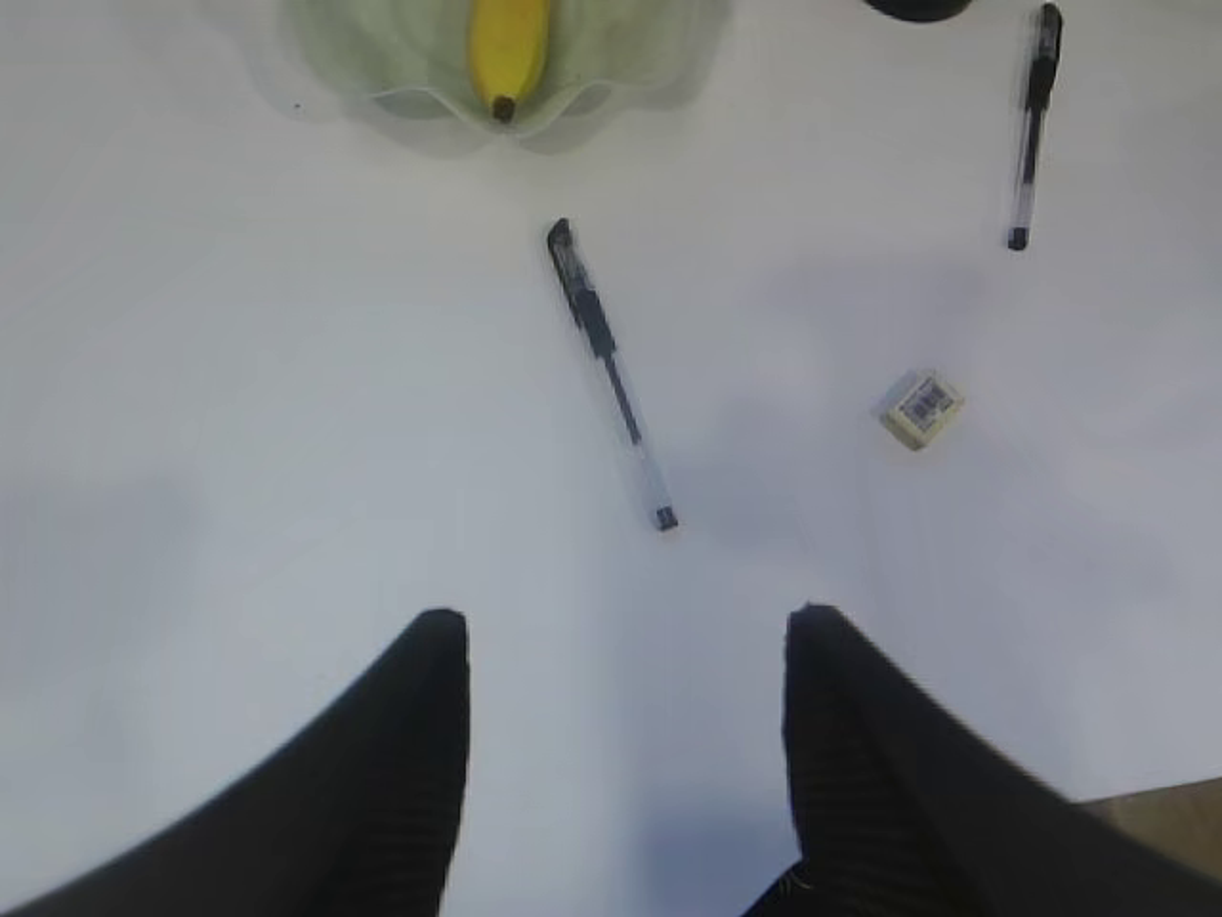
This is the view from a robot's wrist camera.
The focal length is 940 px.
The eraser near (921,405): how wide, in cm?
2.4 centimetres

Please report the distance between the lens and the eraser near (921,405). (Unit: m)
0.425 metres

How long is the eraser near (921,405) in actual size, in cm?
3.4 centimetres

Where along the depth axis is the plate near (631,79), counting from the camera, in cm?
46.5 centimetres

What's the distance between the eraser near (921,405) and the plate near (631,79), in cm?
21.2 centimetres

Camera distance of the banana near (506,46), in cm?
41.3 centimetres

